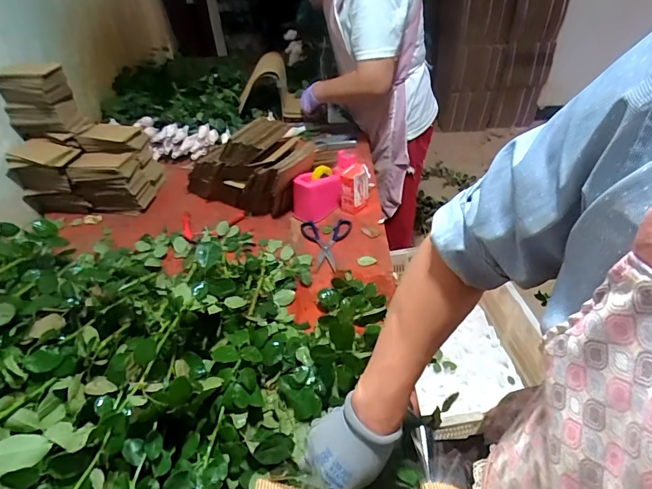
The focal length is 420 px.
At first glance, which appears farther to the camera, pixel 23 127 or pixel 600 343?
pixel 23 127

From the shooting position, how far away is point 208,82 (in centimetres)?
156.7

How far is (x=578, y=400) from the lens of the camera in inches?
9.85

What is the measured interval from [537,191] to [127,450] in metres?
0.52

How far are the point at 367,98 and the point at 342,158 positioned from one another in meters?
0.30

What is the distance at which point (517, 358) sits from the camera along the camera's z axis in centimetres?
144.6

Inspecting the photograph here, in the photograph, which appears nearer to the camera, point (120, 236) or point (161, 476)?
point (161, 476)

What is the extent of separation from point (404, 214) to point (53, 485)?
136.5 centimetres

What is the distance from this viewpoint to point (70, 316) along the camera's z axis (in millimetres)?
639

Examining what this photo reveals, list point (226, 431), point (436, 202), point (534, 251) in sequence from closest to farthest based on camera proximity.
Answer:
point (534, 251), point (226, 431), point (436, 202)

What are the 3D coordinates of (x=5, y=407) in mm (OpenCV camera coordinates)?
(-369, 188, 483)

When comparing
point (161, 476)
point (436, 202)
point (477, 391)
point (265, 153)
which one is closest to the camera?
point (161, 476)

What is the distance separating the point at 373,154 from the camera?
57.23 inches

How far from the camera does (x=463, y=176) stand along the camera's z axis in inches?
106.18

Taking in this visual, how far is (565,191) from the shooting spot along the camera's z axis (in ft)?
0.91

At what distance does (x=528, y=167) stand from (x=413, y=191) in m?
1.27

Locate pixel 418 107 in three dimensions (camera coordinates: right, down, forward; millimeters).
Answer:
(305, -451, 1378)

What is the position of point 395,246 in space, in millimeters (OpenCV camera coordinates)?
(269, 9, 1634)

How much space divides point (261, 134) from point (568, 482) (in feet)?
3.01

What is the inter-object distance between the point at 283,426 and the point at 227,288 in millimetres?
247

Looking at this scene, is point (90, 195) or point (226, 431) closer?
point (226, 431)

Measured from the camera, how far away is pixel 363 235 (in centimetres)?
99.7

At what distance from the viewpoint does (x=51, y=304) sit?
67.8 centimetres
